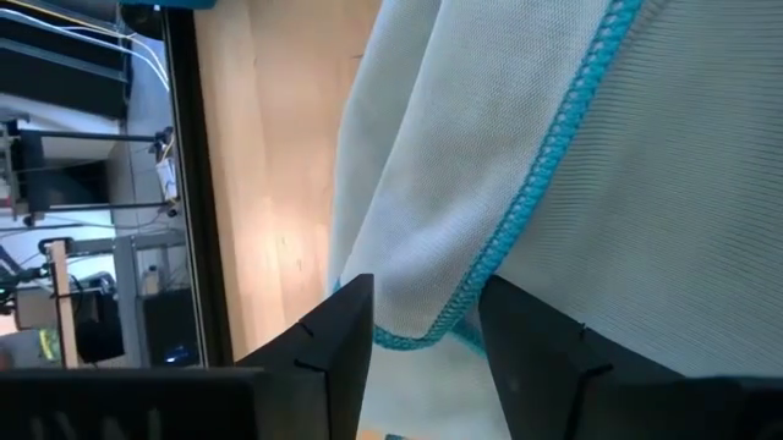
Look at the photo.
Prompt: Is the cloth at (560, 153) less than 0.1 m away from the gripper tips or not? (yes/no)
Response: Yes

